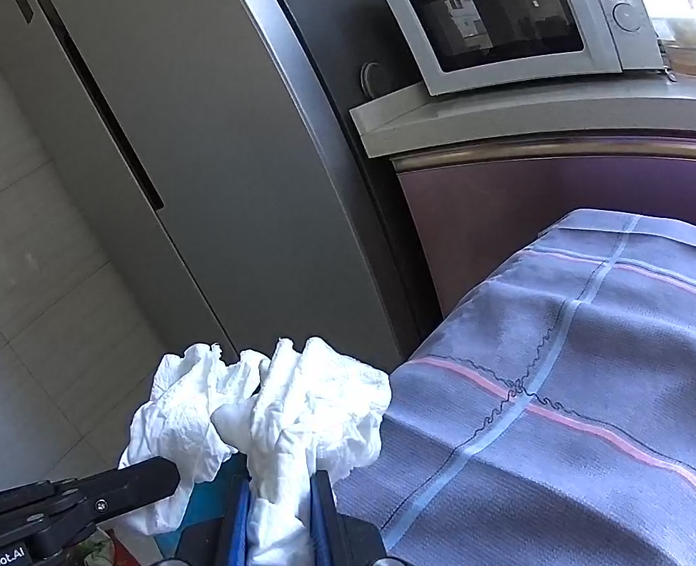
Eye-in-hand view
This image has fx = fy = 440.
Say the depth of point (462,174). [inches] roughly 24.2 inches
Which is closer: the grey fridge at (144,101), point (40,426)? the grey fridge at (144,101)
Nearer to camera: point (271,388), or point (431,262)? point (271,388)
What is the depth value of point (198,291) (inches)? roughly 40.6 inches
